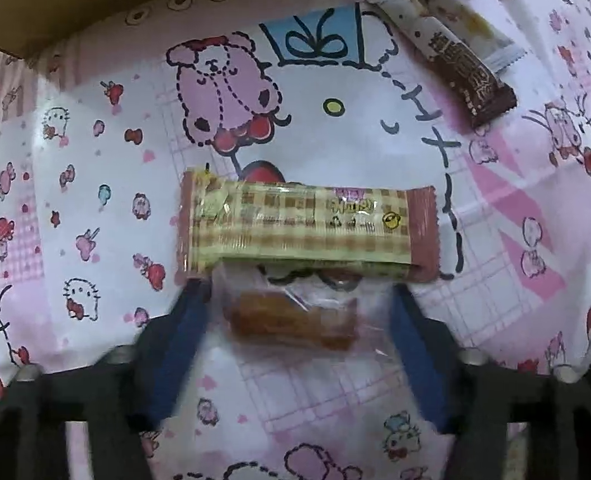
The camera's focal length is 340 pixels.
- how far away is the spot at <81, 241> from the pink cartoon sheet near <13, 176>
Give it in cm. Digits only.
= 5.6
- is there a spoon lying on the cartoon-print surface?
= no, there's no spoon in view.
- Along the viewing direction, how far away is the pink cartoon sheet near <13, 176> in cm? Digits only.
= 12.2
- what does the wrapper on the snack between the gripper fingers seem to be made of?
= it looks like thin, clear plastic.
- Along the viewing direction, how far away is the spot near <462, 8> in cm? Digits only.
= 12.7
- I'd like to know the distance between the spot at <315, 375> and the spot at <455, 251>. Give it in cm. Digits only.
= 7.3
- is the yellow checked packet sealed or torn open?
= sealed
